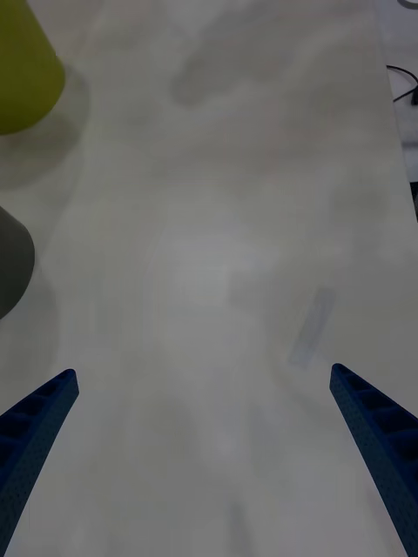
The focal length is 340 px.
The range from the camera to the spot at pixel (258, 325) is 14in.
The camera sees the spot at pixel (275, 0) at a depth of 19in.
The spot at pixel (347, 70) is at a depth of 16in.
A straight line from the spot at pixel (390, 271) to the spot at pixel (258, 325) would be 5in long.
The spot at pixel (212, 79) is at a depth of 18in.
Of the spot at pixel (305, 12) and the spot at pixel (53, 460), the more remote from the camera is the spot at pixel (305, 12).
